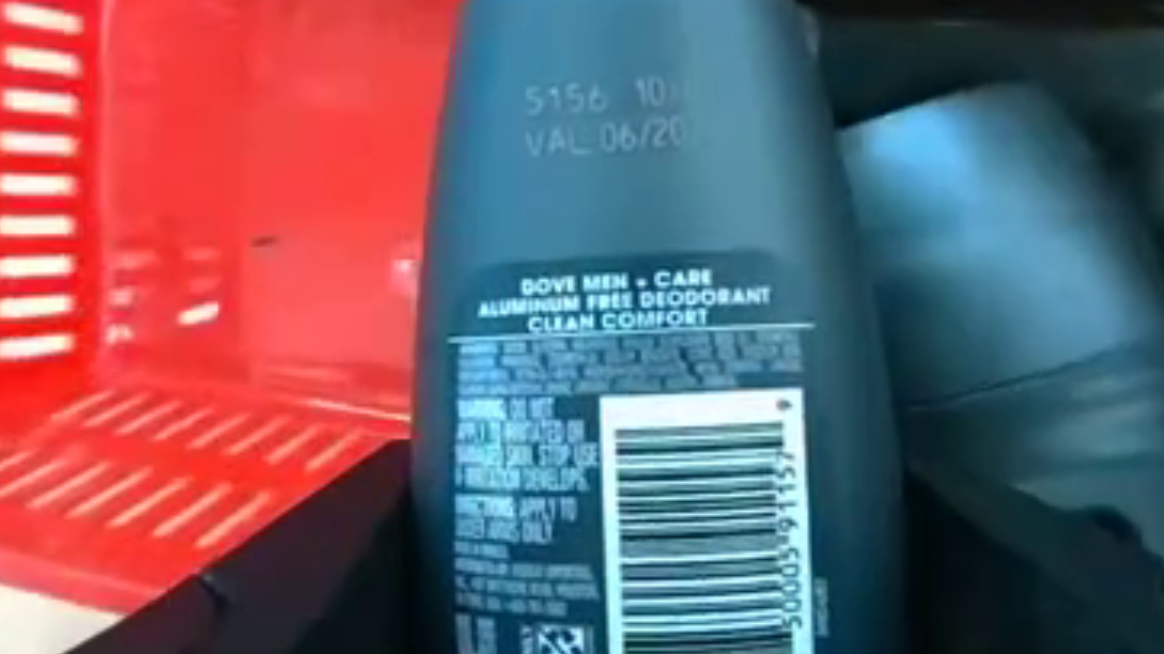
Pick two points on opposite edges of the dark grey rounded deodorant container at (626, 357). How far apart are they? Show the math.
Physical size ≈ 3.8 cm
Opposite edges: (419, 414), (891, 401)
Size in pixels = sqrt((891 - 419)^2 + (414 - 401)^2) = 472 px
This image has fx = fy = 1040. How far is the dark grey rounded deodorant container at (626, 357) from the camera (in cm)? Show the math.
Distance from the camera = focal length * physical size / size in pixels = 1040 * 3.8 / 472 = 8.4 cm
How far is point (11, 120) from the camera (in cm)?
17.7
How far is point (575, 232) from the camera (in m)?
0.08
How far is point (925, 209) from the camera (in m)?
0.12
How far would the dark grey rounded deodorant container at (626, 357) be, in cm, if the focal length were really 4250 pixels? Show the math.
Distance from the camera = focal length * physical size / size in pixels = 4250 * 3.8 / 472 = 34.2 cm
